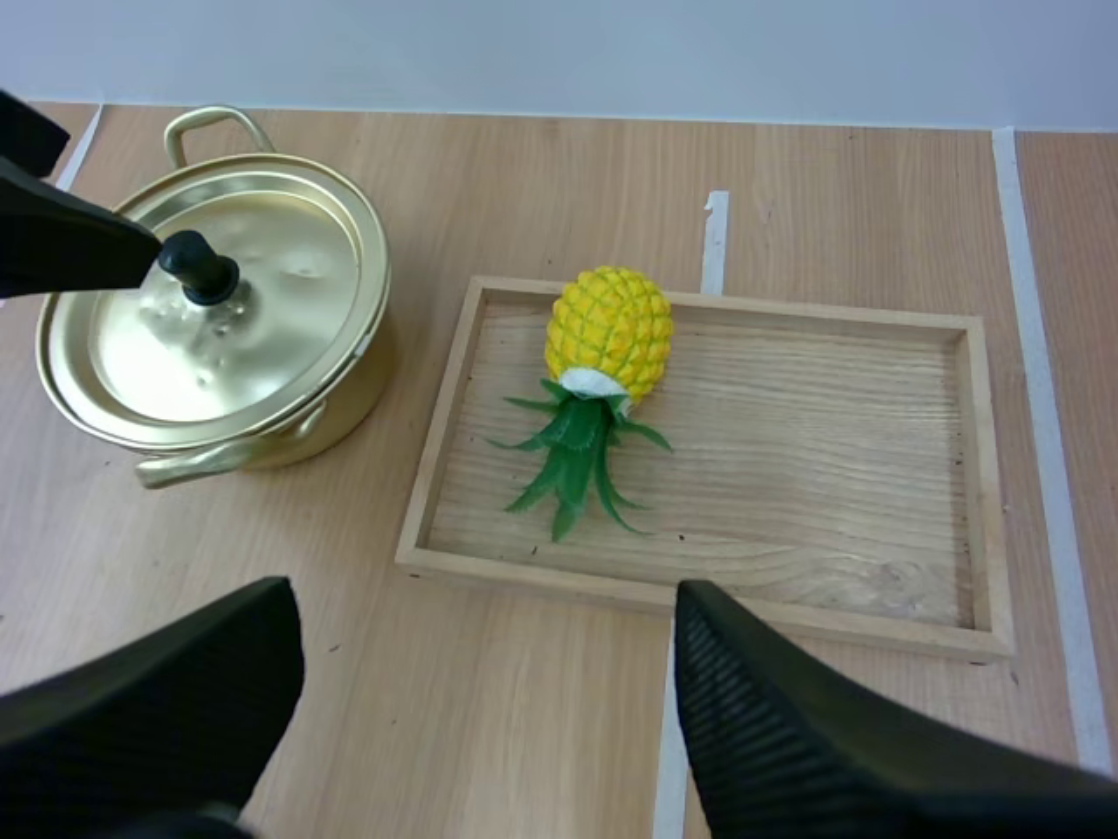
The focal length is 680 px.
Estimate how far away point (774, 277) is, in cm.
37.7
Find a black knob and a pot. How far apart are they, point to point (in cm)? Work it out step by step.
Black knob: at (207, 275), depth ≈ 30.4 cm
Pot: at (250, 374), depth ≈ 30.1 cm
Gap in the image plane ≈ 5.0 cm
Depth gap = 30.4 - 30.1 = 0.3 cm
Distance = √(gap in the image plane² + depth gap²) = √(5.0² + 0.3²) = 5.0 cm
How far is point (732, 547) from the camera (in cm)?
31.1
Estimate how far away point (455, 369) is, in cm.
34.8
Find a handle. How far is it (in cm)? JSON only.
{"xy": [158, 472], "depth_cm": 26.3}
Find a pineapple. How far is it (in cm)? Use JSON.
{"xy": [607, 350], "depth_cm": 29.7}
